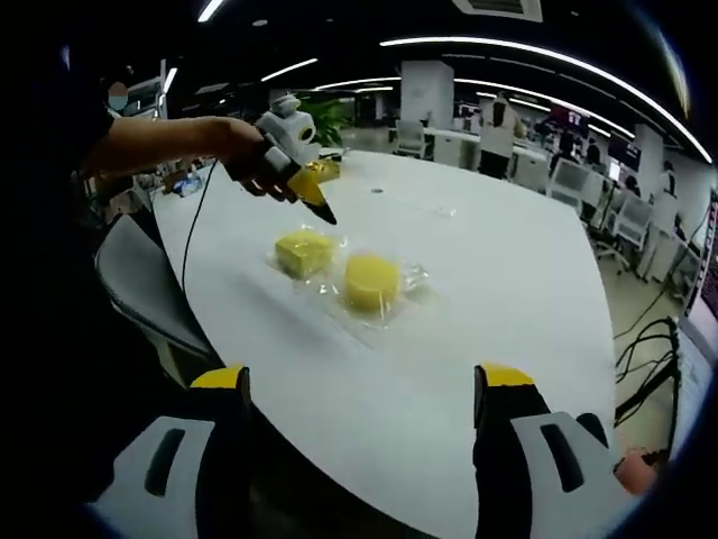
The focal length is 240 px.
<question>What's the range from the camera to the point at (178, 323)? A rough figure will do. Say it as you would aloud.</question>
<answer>Twenty-seven centimetres.</answer>
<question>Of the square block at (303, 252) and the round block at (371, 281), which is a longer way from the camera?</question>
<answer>The square block.</answer>
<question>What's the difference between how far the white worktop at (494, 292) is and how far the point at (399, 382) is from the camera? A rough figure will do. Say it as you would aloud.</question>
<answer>Eleven centimetres.</answer>
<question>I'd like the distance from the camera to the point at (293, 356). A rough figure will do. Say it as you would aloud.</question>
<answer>Twenty-seven centimetres.</answer>
